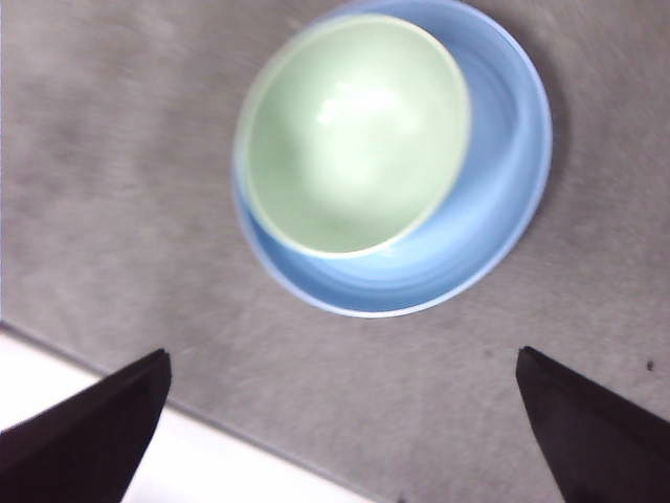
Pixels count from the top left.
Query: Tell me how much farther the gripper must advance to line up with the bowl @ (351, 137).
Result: Approximately 22.5 centimeters.
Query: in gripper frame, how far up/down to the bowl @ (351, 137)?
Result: Up by 2.7 centimeters.
